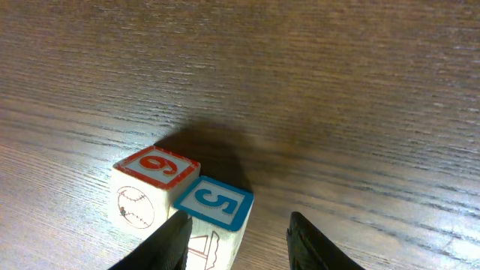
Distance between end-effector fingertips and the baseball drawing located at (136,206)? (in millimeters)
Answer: 44
